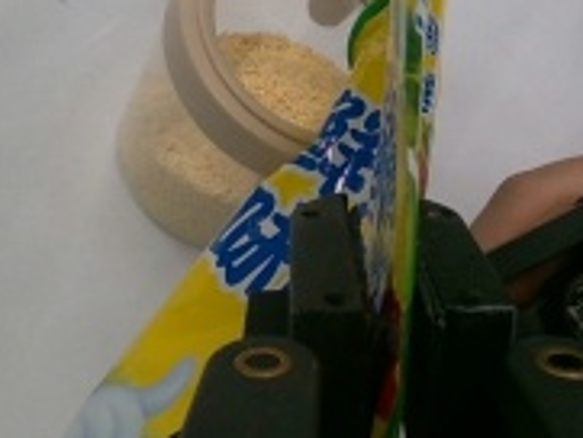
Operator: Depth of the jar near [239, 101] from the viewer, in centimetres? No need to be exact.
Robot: Estimated at 18cm.
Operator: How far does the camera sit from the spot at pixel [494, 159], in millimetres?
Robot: That's 329mm.
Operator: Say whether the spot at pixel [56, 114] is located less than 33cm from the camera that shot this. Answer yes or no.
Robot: Yes
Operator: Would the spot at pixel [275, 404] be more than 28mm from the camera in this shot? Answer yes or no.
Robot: Yes
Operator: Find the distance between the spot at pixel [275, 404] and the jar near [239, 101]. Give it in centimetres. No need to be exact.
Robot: Best guess: 12cm.
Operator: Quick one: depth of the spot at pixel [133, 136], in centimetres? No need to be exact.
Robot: 25cm from the camera.
